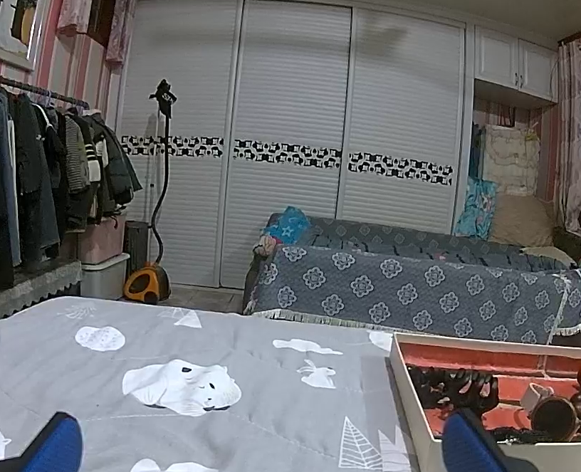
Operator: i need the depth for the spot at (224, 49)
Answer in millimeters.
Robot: roughly 3482 millimeters
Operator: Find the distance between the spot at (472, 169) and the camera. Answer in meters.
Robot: roughly 3.653 meters
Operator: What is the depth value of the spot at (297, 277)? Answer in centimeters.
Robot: roughly 160.0 centimeters
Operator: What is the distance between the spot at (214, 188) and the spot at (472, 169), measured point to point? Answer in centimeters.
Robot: roughly 225.7 centimeters
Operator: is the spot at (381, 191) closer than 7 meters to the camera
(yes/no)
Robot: yes
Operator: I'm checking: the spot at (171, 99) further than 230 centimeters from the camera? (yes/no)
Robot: yes
